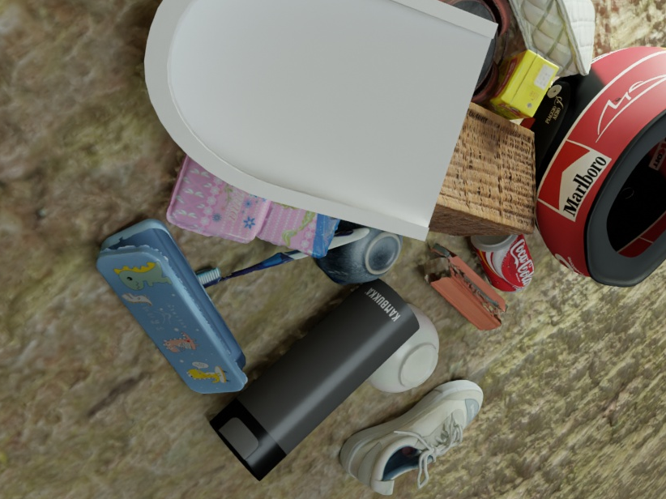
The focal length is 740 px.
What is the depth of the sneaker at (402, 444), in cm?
100.7
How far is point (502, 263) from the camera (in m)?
0.932
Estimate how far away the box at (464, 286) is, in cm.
96.1
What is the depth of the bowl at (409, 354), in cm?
91.6
